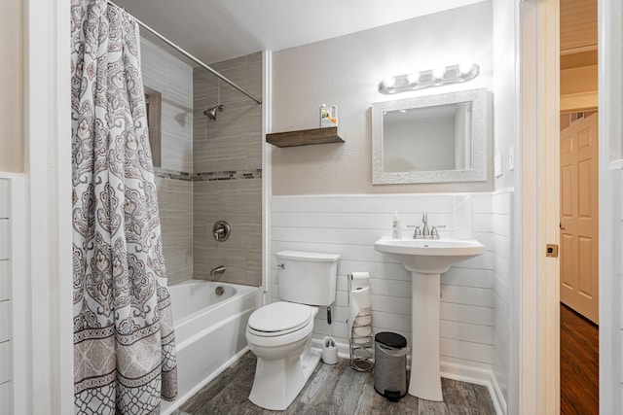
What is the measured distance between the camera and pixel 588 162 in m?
2.53

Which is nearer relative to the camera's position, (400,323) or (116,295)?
(116,295)

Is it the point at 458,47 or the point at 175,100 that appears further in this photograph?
the point at 175,100

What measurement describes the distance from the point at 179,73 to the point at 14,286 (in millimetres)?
2204

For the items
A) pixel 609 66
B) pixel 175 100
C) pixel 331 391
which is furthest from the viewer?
pixel 175 100

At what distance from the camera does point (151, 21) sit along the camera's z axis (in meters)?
1.95

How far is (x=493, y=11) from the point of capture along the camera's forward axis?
1.70 meters

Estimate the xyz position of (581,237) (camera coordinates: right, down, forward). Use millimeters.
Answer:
(2581, 288, 2668)

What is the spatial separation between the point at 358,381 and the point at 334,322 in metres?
0.42

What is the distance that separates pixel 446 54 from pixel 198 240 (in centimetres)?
238

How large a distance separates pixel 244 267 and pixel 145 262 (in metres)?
1.30

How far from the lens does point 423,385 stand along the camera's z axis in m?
1.55

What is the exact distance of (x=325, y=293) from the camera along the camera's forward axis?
187 cm

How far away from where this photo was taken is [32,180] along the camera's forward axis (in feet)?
2.33

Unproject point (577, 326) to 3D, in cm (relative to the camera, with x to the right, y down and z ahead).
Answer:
(234, 105, 246)

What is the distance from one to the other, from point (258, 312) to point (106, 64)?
1.38 m

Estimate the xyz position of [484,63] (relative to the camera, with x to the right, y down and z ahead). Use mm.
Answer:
(1066, -889, 1723)

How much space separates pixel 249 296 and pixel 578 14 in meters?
2.96

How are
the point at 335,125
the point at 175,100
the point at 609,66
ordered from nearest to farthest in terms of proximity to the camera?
1. the point at 609,66
2. the point at 335,125
3. the point at 175,100

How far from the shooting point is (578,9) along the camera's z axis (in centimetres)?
177

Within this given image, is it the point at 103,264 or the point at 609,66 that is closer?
the point at 609,66

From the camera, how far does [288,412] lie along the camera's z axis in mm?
1425

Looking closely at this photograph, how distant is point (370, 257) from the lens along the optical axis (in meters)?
1.92
